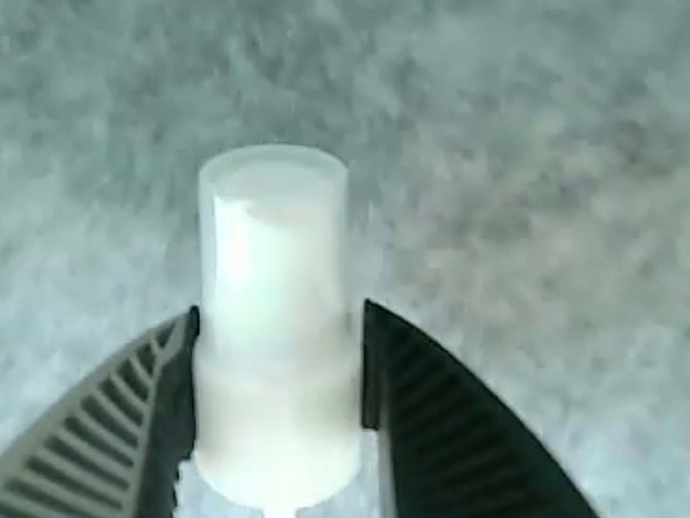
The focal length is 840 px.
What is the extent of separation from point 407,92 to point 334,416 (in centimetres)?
5.0

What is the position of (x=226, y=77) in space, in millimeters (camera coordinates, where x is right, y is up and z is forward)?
(-17, 27, 123)

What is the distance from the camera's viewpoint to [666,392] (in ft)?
0.557

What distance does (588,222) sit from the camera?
147 millimetres

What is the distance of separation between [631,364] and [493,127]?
6.0cm

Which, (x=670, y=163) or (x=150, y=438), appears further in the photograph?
(x=670, y=163)

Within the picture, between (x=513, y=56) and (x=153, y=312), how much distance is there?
0.233ft

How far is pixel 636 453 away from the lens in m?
0.176

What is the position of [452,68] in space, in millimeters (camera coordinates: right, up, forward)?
(16, 29, 129)

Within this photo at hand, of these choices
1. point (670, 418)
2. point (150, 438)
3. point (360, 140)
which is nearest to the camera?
point (150, 438)

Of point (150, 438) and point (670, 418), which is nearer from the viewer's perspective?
point (150, 438)

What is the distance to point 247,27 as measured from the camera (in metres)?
0.120

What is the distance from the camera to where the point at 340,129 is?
0.130 meters

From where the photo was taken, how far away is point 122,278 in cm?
13.5

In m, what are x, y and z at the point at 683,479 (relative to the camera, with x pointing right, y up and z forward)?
(0.072, -0.047, 0.183)

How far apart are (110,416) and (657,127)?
98 mm

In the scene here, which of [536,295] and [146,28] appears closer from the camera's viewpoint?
[146,28]

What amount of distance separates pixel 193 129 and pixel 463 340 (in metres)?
0.063

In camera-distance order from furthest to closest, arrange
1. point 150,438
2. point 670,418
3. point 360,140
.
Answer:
1. point 670,418
2. point 360,140
3. point 150,438

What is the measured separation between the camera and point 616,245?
0.151 metres

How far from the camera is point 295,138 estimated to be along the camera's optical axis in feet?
0.424

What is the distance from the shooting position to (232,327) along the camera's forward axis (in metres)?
0.118
